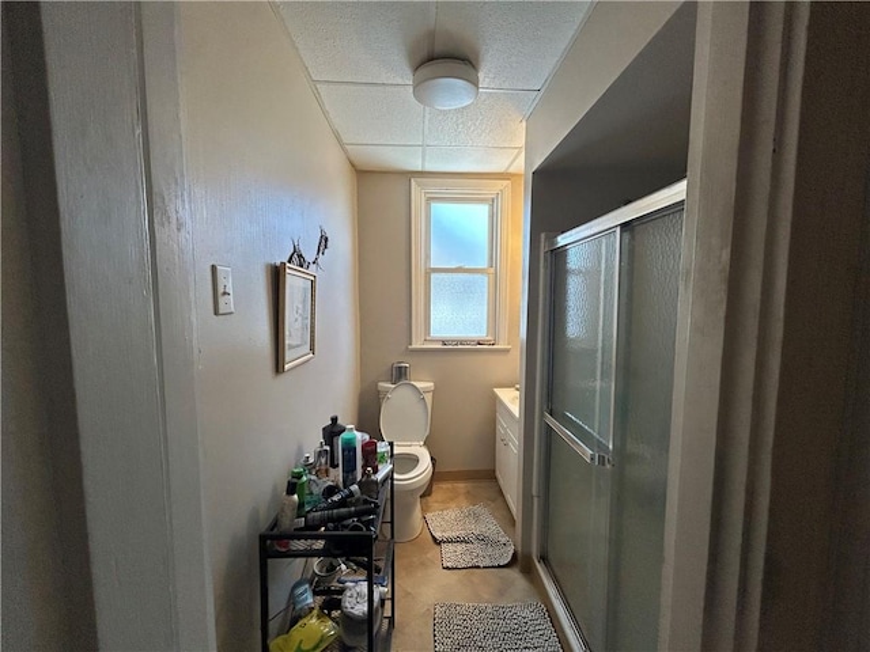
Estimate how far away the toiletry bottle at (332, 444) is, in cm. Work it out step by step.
Endpoints: (338, 417), (329, 465)
True size ~ 18.7 cm
Size in pixels = sqrt((338 - 329)**2 + (465 - 417)**2) = 49 px
Focal length ~ 370 px
Distance = focal length * true size / size in pixels = 370 * 18.7 / 49 = 141.2 cm
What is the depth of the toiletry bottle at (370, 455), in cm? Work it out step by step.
Endpoints: (372, 438), (372, 473)
True size ~ 14.3 cm
Size in pixels = 473 - 438 = 35 px
Distance = focal length * true size / size in pixels = 370 * 14.3 / 35 = 151.2 cm
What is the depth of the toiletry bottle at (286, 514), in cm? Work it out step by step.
Endpoints: (296, 479), (278, 549)
True size ~ 21.6 cm
Size in pixels = sqrt((296 - 278)**2 + (549 - 479)**2) = 72 px
Distance = focal length * true size / size in pixels = 370 * 21.6 / 72 = 111.0 cm
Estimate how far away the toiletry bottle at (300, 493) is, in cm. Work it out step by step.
Endpoints: (294, 467), (304, 513)
True size ~ 15.1 cm
Size in pixels = sqrt((304 - 294)**2 + (513 - 467)**2) = 47 px
Distance = focal length * true size / size in pixels = 370 * 15.1 / 47 = 118.9 cm
